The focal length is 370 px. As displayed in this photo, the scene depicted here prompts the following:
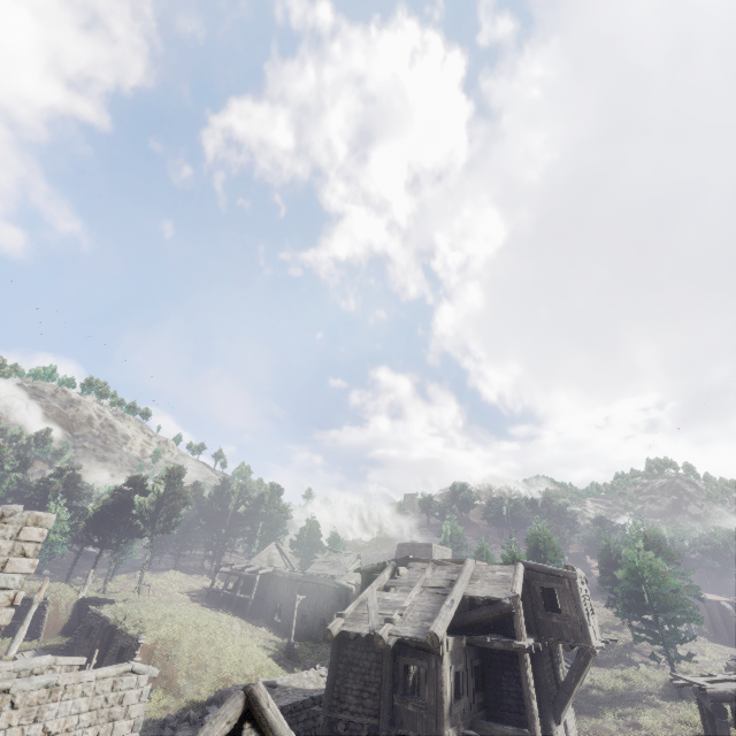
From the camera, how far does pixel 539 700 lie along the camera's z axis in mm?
15367

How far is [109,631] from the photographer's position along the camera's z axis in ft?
82.8

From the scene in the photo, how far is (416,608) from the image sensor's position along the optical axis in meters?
16.2

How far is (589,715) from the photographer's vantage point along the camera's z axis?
22859mm

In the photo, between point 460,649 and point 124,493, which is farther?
point 124,493

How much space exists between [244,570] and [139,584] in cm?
1099

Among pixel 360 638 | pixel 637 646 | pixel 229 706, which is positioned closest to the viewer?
pixel 229 706

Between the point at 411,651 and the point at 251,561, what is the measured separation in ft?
131

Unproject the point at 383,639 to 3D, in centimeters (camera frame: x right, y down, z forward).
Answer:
(61, 1072, 1450)

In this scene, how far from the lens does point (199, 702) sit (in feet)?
71.1

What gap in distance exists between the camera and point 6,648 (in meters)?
26.1

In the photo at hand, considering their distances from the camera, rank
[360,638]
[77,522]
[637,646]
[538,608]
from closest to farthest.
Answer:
[360,638] → [538,608] → [637,646] → [77,522]

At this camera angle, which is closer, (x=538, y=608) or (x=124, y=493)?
(x=538, y=608)

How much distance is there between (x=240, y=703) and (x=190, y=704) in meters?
19.5

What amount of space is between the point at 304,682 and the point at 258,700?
21901 millimetres

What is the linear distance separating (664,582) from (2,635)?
1968 inches

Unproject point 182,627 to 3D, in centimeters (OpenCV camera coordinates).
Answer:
(-1229, 1715, 2434)

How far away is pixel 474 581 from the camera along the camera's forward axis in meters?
17.5

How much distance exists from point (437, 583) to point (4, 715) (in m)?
15.7

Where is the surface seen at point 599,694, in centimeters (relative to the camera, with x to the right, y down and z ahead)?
(1629, 2292, 2588)

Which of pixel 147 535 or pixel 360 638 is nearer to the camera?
pixel 360 638

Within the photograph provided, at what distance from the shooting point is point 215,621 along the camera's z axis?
1060 inches

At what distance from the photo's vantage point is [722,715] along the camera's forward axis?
50.5ft
